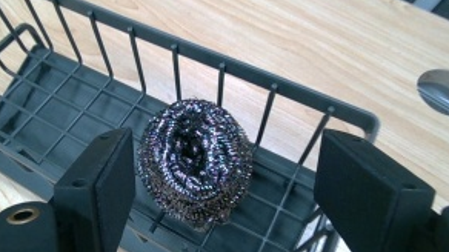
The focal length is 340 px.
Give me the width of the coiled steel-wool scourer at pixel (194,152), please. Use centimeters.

approximately 5.1 cm

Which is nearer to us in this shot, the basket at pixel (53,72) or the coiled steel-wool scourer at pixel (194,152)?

the coiled steel-wool scourer

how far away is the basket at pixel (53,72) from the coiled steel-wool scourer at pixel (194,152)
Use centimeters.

approximately 15.6 cm

